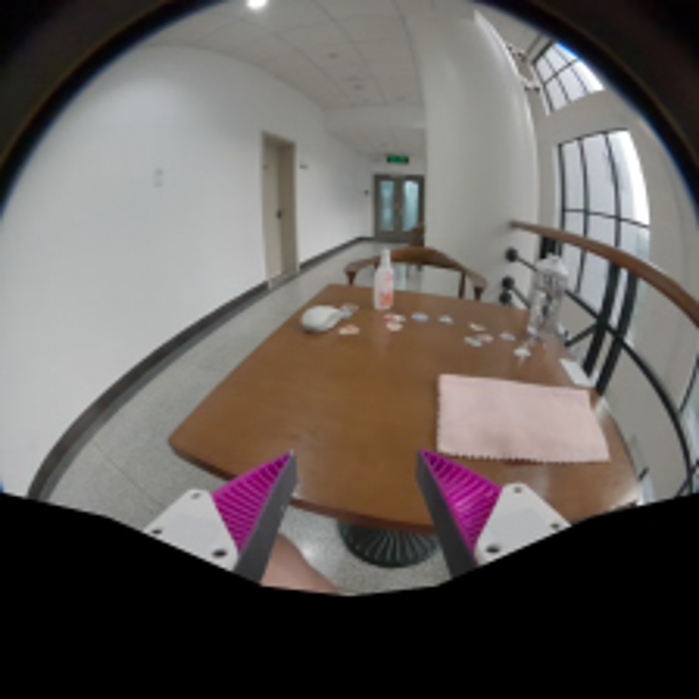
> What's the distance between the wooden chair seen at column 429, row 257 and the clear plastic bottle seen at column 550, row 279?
Approximately 0.909 m
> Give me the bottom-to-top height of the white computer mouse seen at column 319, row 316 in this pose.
Approximately 0.039 m
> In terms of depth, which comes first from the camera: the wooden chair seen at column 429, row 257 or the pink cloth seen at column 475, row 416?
The pink cloth
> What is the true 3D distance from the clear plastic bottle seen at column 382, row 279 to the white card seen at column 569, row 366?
Approximately 0.497 m
